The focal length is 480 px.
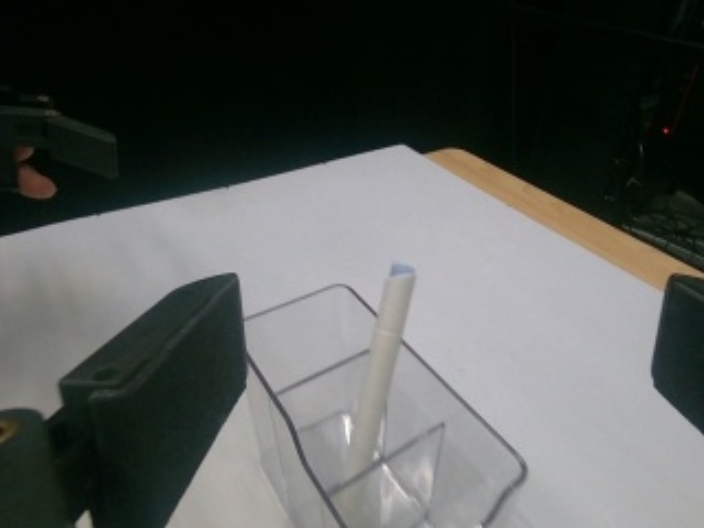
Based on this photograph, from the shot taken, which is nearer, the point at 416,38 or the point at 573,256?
the point at 573,256

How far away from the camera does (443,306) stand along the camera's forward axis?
15.23 inches

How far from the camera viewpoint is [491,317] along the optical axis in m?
0.374

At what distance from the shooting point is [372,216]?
503mm

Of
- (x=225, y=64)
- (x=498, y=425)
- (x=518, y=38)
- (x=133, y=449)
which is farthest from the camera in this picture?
(x=518, y=38)

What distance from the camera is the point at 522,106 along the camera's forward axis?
1531 millimetres

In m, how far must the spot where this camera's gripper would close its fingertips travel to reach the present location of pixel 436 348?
0.248

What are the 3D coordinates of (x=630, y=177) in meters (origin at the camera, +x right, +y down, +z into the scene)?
(1.055, -0.330, 1.718)

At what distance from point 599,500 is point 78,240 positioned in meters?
0.467

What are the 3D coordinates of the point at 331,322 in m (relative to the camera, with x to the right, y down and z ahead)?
(-0.010, 0.030, 0.245)

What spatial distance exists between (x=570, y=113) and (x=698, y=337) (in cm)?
175.8

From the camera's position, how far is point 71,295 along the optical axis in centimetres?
39.9

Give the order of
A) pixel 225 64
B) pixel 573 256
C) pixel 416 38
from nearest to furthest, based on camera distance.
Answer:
pixel 573 256, pixel 225 64, pixel 416 38

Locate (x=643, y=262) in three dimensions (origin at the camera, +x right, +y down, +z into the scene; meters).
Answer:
(0.299, -0.001, 0.463)

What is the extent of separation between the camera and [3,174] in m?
0.294

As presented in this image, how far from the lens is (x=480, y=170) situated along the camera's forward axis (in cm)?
64.7

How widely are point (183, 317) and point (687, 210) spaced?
2.336m

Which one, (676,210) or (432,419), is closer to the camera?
(432,419)

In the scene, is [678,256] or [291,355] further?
[678,256]

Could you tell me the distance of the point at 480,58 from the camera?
1243mm

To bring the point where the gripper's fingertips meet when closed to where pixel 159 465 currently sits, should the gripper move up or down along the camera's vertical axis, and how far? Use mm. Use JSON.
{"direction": "down", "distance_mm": 21}

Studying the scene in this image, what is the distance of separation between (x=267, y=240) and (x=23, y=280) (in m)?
0.198

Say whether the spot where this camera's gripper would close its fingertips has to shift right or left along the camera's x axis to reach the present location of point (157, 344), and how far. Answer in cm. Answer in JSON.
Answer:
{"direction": "left", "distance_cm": 4.6}

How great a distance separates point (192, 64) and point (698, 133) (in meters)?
1.850

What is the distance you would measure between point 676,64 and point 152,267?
201.2 centimetres

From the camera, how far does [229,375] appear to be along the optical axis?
0.087 meters

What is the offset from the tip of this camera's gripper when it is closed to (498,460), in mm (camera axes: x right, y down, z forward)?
(34, 66, 59)
